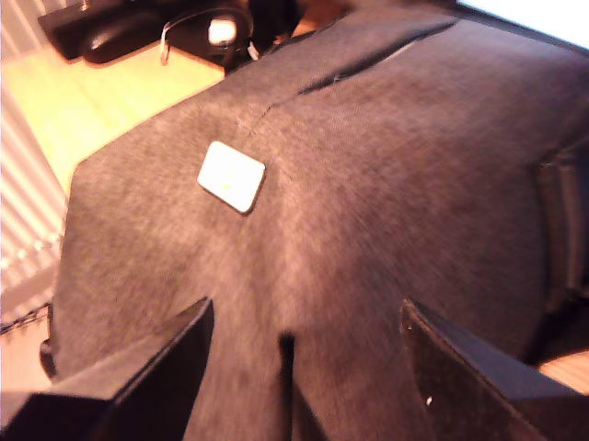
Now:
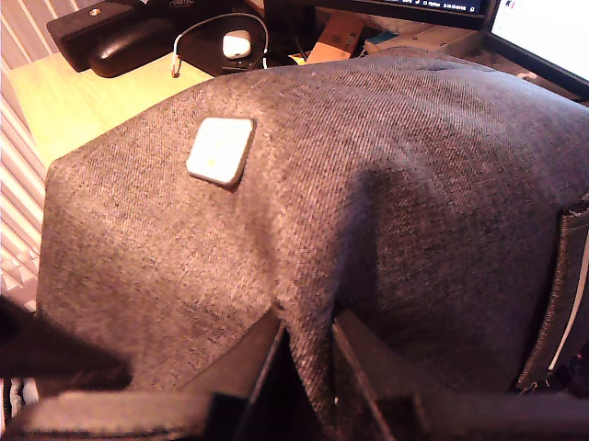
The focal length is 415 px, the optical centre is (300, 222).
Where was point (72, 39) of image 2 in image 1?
[62, 32]
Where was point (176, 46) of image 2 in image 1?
[164, 37]
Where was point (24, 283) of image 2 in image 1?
[13, 286]
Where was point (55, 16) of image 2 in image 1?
[44, 12]
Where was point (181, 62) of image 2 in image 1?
[169, 51]
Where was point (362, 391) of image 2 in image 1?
on the gripper
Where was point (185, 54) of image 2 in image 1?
[172, 42]
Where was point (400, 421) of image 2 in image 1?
on the gripper
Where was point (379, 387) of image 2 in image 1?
on the gripper
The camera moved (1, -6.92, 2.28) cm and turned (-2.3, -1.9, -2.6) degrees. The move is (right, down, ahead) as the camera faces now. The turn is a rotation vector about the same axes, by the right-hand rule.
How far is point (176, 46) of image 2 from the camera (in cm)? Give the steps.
Match in image 1: (164, 37)
Lens distortion: small
With the camera's turn undone = (164, 37) rotated by (2.3, 1.9, 2.6) degrees = (186, 13)
Disparity in y = 13 - 46 = -33 px
Pixels from centre = 13 - 222 = -209 px
Depth = (focal length * move down - pixels from centre * move ahead) / disparity = (415 * (-6.92) - (-209) * 2.28) / (-33) = (-2871.8 - (-476.52)) / (-33) = -2395.28 / (-33) = 72.6 cm
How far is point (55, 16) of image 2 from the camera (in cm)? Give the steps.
Match in image 1: (44, 12)
Lens distortion: small
With the camera's turn undone = (44, 12) rotated by (2.3, 1.9, 2.6) degrees = (67, -16)
Disparity in y = -16 - 16 = -32 px
Pixels from centre = -16 - 222 = -238 px
Depth = (focal length * move down - pixels from centre * move ahead) / disparity = (415 * (-6.92) - (-238) * 2.28) / (-32) = (-2871.8 - (-542.64)) / (-32) = -2329.16 / (-32) = 72.8 cm
